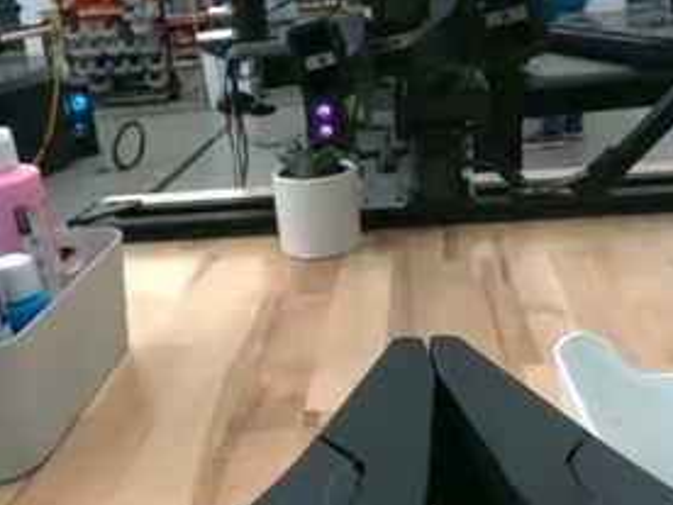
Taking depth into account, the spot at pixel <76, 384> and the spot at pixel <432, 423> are 428 mm apart.
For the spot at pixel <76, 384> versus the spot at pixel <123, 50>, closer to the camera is the spot at pixel <76, 384>.
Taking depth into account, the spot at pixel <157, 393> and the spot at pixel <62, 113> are 3957 mm apart.
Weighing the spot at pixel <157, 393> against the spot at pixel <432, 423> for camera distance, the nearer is the spot at pixel <432, 423>.
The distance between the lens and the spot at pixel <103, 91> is 4689 mm.
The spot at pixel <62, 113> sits 4134 mm from the camera.
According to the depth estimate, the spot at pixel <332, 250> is 696 mm from the camera.
